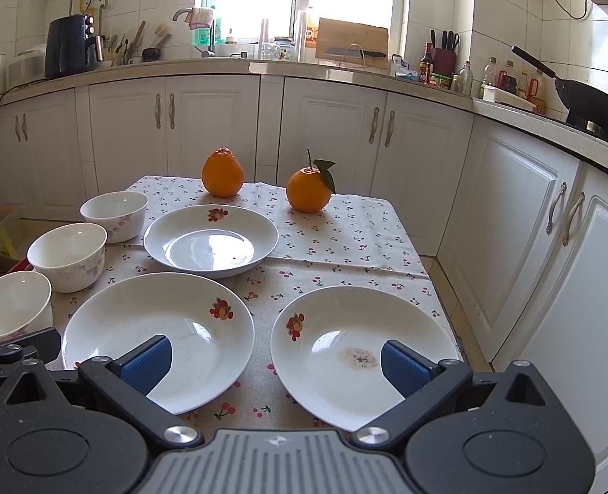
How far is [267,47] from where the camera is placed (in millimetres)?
1347

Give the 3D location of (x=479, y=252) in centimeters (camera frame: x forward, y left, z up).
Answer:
(106.3, -63.5, -1.3)

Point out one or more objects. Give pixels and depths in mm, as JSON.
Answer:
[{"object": "cherry-print tablecloth", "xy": [346, 232], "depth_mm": 553}]

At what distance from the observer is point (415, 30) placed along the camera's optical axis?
134.9 cm

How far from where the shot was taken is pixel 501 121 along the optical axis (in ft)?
2.989

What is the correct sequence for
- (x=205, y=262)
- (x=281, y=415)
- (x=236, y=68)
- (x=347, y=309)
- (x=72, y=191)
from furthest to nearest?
1. (x=72, y=191)
2. (x=236, y=68)
3. (x=205, y=262)
4. (x=347, y=309)
5. (x=281, y=415)

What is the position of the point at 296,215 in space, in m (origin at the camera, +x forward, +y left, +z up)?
(0.584, 0.013, 0.056)

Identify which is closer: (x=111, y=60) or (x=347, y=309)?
(x=347, y=309)

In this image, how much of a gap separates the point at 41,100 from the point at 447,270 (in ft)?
6.549

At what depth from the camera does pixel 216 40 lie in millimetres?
1361

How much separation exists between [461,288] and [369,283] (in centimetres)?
91.6

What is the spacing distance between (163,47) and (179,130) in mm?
684

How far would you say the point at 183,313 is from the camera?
320 millimetres

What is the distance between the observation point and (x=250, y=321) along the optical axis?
0.291 meters

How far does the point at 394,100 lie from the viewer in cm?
110.2

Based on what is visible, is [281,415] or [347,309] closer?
[281,415]

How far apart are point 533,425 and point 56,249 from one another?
474mm

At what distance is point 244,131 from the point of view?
1176 millimetres
